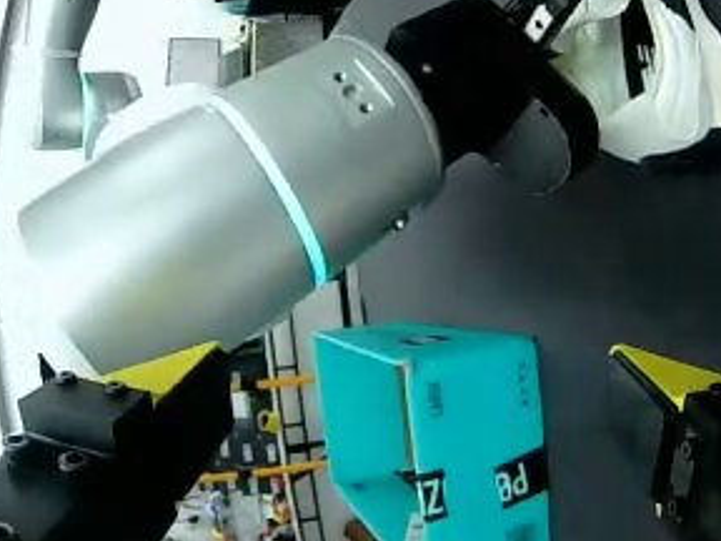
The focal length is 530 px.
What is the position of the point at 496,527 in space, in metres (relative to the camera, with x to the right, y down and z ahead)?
(0.141, 0.296, 0.535)

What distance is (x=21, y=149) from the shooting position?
113.01 inches

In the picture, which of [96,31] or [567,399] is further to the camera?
[96,31]

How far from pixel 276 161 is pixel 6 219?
3.481 m

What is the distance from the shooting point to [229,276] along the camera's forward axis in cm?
19.1

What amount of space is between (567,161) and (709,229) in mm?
177

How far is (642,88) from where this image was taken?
12.24 inches

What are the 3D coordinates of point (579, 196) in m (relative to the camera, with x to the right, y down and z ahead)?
(0.207, -0.065, 0.468)

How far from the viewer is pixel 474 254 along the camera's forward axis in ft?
2.195

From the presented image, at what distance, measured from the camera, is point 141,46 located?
3.103 meters

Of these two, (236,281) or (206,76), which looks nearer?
(236,281)

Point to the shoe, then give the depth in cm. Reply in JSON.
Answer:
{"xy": [649, 31], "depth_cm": 30.1}

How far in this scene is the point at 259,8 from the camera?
2.173 meters

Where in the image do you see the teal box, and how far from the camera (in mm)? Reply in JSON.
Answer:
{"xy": [436, 457], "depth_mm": 516}

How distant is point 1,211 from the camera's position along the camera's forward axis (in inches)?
111.49

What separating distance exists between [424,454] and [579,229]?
27.0 cm

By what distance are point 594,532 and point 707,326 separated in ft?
0.907

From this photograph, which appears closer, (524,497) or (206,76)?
(524,497)

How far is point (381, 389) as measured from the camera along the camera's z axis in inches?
36.51
